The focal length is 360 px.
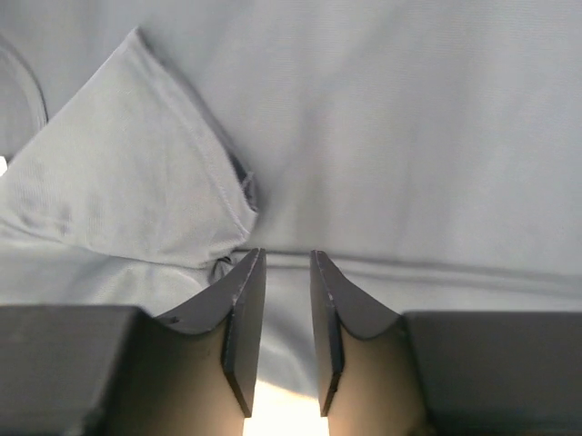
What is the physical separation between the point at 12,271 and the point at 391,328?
0.305 metres

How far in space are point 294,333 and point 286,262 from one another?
47 mm

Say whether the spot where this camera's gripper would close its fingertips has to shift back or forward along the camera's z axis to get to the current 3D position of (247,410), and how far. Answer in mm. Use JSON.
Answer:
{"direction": "back", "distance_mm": 54}

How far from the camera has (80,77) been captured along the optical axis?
241mm

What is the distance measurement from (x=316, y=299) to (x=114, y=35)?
0.227 m

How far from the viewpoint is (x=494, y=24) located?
7.16 inches

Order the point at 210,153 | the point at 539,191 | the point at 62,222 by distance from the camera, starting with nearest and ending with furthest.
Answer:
the point at 539,191 < the point at 210,153 < the point at 62,222

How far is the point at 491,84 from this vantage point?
0.608 ft

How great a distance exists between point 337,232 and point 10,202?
243 mm

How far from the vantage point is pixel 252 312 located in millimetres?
100

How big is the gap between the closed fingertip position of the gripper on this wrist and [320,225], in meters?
0.070

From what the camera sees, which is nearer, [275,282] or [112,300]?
[275,282]

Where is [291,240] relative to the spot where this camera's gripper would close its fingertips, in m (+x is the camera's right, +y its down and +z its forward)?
(0.002, -0.004, 0.071)

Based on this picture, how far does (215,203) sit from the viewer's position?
0.752ft

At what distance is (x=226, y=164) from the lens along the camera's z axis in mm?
224

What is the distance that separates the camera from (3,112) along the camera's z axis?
258mm

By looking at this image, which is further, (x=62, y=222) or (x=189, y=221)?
(x=62, y=222)

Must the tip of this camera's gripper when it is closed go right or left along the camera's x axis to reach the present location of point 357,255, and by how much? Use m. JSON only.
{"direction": "right", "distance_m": 0.042}

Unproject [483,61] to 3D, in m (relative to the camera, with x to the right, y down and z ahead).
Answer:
(0.100, -0.082, 0.185)

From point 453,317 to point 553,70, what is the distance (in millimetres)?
203

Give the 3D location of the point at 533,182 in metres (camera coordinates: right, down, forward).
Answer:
(0.127, -0.019, 0.186)

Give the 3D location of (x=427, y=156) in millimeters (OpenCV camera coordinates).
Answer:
(75, -34, 197)

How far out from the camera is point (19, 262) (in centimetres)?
25.6

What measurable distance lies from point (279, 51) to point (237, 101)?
0.038m

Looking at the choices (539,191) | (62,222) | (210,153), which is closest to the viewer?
(539,191)

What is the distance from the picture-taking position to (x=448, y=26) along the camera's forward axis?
187 mm

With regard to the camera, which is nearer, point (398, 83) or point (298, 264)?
point (398, 83)
